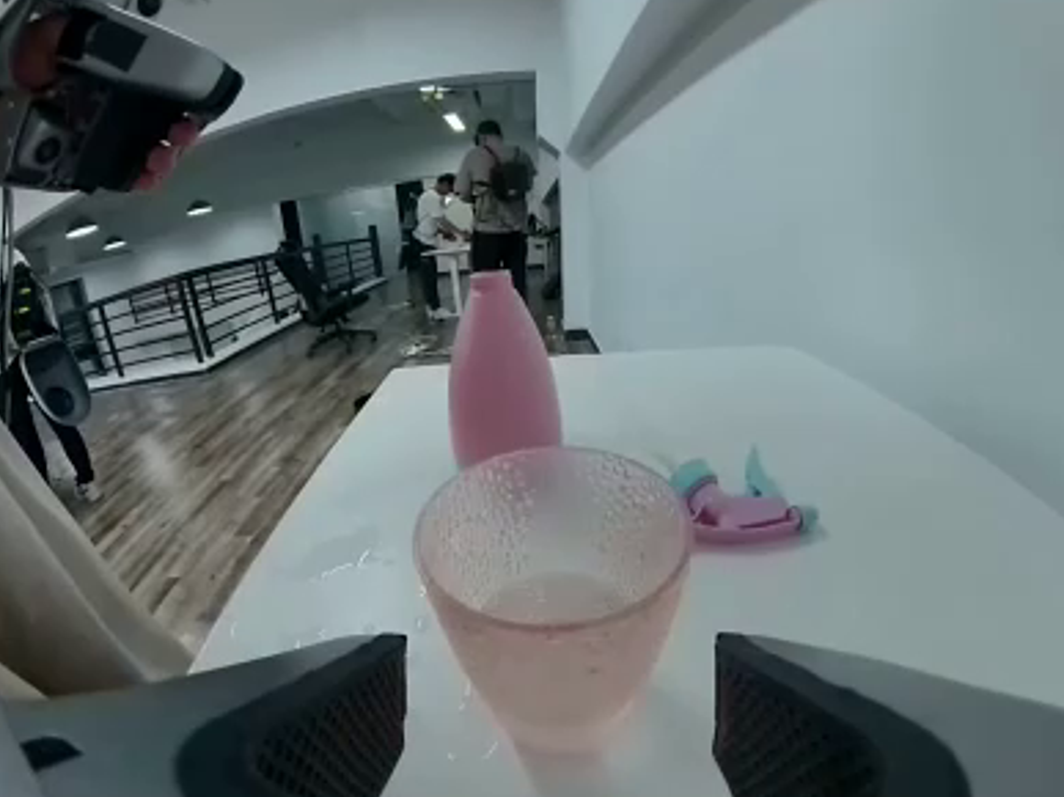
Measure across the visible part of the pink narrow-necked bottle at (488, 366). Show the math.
Actual size ≈ 6.7 cm
Opposite edges: (450, 370), (549, 361)
Size in pixels = √((549 - 450)² + (370 - 361)²) = 99 px
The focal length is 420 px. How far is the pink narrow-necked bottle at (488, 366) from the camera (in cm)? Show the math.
Distance = focal length · actual size / size in pixels = 420 · 6.7 / 99 = 28.4 cm
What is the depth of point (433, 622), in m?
0.209
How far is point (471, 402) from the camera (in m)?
0.275
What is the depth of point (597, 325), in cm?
292.7
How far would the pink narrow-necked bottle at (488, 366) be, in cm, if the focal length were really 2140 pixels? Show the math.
Distance = focal length · actual size / size in pixels = 2140 · 6.7 / 99 = 144.8 cm
